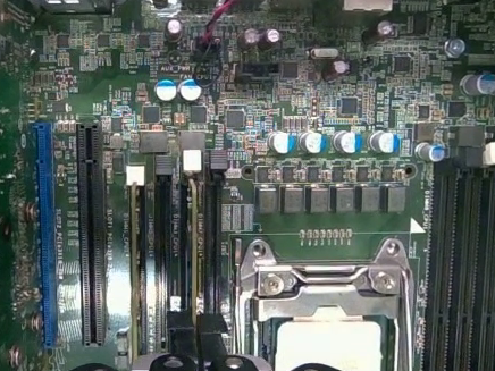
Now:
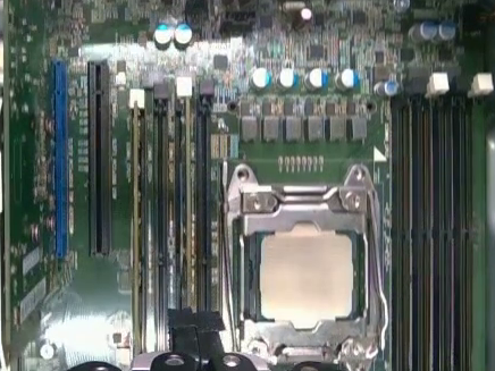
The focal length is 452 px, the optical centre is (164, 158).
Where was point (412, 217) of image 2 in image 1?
[450, 296]
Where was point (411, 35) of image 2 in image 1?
[464, 86]
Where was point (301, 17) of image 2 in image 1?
[333, 69]
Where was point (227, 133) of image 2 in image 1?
[241, 202]
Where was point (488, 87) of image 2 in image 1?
out of view
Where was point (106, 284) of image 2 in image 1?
hidden
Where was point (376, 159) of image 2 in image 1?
[413, 231]
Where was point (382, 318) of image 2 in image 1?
out of view
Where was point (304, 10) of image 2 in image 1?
[338, 62]
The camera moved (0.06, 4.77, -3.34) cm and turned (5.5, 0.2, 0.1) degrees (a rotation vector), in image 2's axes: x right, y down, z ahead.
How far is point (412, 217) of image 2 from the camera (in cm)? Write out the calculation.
Match in image 1: (450, 296)
Lens distortion: small
Without the rotation = (450, 296) rotated by (-5.5, -0.2, -0.1) degrees = (458, 344)
Parallax in y = 344 - 217 = 127 px
Pixels from centre = 344 - 158 = 186 px
Depth = (focal length * move down - pixels from centre * move ahead) / parallax = (452 * 4.77 - 186 * (-3.34)) / 127 = (2156.04 - (-621.24)) / 127 = 2777.28 / 127 = 21.9 cm
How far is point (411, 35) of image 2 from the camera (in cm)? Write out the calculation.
Match in image 1: (464, 86)
Lens distortion: small
Without the rotation = (464, 86) rotated by (-5.5, -0.2, -0.1) degrees = (458, 130)
Parallax in y = 130 - 35 = 95 px
Pixels from centre = 130 - 158 = -28 px
Depth = (focal length * move down - pixels from centre * move ahead) / parallax = (452 * 4.77 - (-28) * (-3.34)) / 95 = (2156.04 - 93.52) / 95 = 2062.52 / 95 = 21.7 cm
